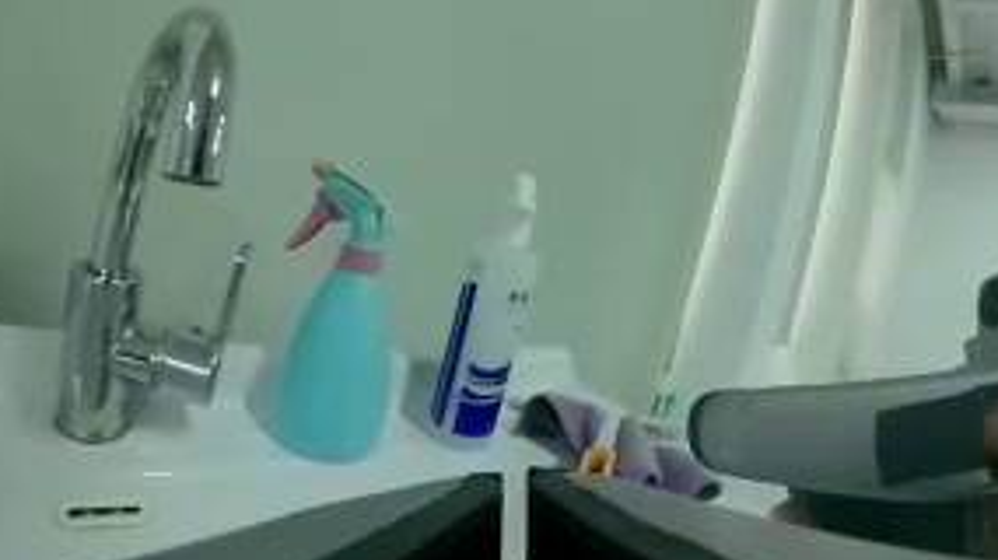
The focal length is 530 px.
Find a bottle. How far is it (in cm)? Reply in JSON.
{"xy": [323, 337], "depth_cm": 34.7}
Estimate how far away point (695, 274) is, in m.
1.33
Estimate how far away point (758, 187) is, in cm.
128.5
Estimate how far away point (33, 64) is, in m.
0.40
